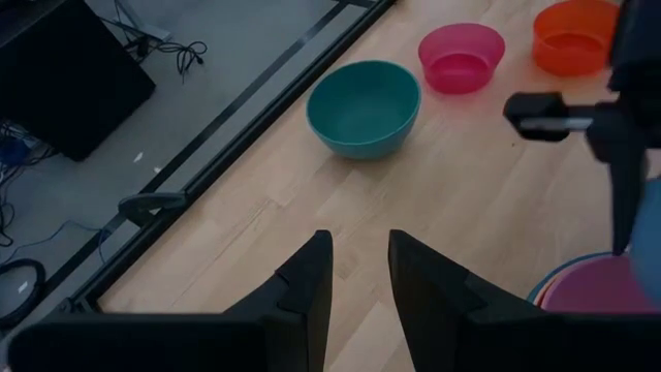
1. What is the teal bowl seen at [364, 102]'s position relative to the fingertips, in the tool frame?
35 mm to the right, then 6 mm up, then 415 mm forward
